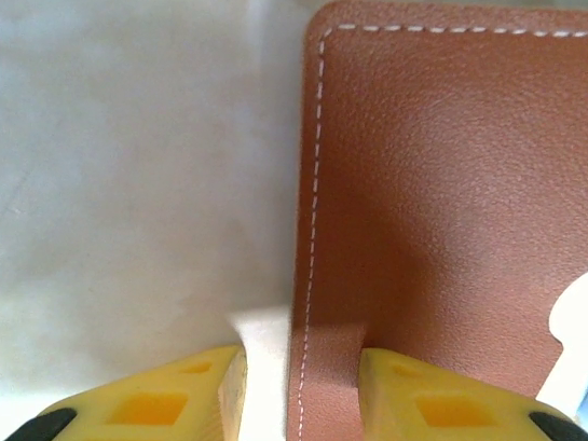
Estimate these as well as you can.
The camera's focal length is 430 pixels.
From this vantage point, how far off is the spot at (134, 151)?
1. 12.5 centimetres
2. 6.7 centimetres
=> 2
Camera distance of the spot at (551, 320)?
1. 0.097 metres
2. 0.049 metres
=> 1
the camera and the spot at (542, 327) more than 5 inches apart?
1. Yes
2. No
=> 2
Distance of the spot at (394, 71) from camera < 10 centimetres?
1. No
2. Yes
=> 2
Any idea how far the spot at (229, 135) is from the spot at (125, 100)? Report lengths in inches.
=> 0.6 inches.
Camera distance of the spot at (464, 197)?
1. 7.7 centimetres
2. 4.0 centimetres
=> 1
